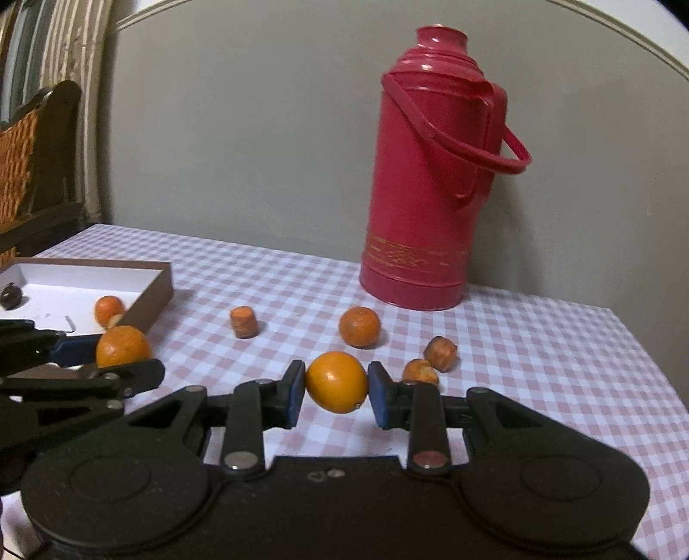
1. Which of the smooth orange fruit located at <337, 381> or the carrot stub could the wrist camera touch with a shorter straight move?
the smooth orange fruit
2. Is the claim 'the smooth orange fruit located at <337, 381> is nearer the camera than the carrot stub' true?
yes
